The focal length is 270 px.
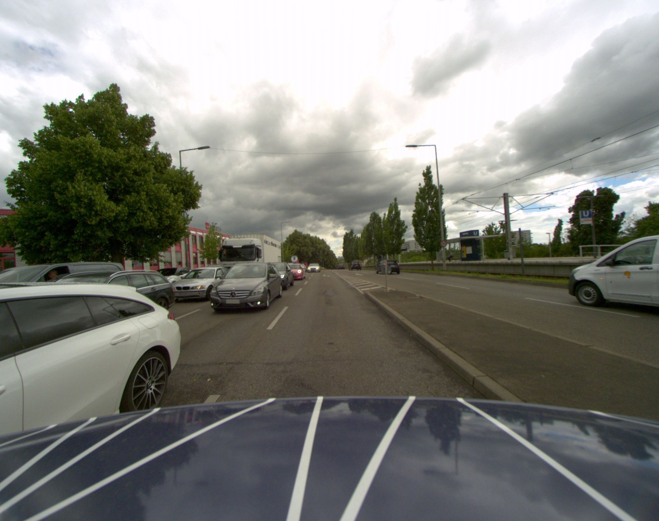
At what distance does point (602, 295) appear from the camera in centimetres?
725

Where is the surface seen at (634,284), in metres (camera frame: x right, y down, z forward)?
(7.18, 0.56, 6.64)

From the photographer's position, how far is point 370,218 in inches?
1928

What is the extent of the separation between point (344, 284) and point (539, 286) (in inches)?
396

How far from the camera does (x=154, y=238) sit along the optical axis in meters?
18.3

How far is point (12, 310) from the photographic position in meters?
1.97

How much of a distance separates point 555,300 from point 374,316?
21.8 feet

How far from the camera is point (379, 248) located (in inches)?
1670

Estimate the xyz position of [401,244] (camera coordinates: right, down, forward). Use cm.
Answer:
(958, -212, 3659)

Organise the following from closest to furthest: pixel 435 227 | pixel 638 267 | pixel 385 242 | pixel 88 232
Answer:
pixel 638 267 → pixel 88 232 → pixel 435 227 → pixel 385 242

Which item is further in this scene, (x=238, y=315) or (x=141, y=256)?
(x=141, y=256)

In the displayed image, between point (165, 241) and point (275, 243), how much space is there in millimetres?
8827

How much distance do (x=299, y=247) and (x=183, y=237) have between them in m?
54.6

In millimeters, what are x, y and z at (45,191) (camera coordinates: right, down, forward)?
(-13738, -3330, 12736)

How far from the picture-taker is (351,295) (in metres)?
12.4

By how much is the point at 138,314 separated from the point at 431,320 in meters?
5.87

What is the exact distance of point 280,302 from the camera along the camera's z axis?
10.7m

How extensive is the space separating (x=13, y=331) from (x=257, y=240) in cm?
1871

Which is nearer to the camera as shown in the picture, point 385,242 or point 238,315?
point 238,315

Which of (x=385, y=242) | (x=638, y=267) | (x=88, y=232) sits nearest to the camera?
(x=638, y=267)

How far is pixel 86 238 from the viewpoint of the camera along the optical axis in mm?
12816

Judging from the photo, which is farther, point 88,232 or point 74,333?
point 88,232

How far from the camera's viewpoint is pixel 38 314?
198 cm
